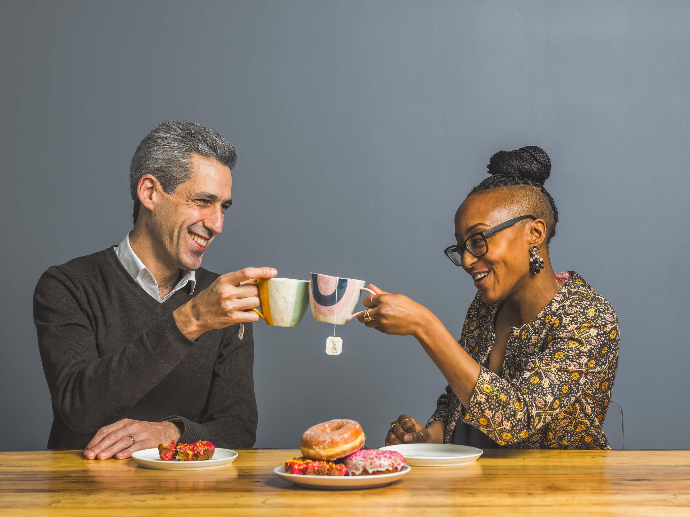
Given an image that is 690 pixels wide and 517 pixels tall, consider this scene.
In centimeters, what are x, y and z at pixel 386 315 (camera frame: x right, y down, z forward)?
(9, 13, 142)

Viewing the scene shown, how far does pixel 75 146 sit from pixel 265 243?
99 centimetres

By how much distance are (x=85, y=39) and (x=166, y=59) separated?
0.39 metres

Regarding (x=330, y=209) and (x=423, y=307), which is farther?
(x=330, y=209)

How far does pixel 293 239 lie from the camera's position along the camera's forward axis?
2.97m

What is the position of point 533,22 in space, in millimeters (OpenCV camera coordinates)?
(903, -1128, 3059)

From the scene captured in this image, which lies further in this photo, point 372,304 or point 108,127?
point 108,127

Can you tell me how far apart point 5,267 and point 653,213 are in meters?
2.99

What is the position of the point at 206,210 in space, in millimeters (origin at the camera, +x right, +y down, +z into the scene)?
(-438, -151, 2014)

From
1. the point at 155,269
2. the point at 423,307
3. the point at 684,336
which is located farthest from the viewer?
the point at 684,336

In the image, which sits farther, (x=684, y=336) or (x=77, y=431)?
(x=684, y=336)

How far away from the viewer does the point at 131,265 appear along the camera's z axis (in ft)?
6.52

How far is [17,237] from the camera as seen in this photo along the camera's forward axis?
114 inches

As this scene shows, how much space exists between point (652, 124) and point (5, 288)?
3.08 m

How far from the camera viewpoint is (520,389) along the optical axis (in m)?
1.50

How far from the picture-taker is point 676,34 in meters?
3.02

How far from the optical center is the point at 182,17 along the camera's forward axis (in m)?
3.02

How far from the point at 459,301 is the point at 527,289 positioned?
3.89ft

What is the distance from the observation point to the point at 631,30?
304 cm

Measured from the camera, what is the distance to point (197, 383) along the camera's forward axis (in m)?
1.98

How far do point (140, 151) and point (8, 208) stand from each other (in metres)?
1.22

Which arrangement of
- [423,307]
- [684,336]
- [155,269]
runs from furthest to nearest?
[684,336] → [155,269] → [423,307]

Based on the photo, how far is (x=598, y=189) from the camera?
2.99 m
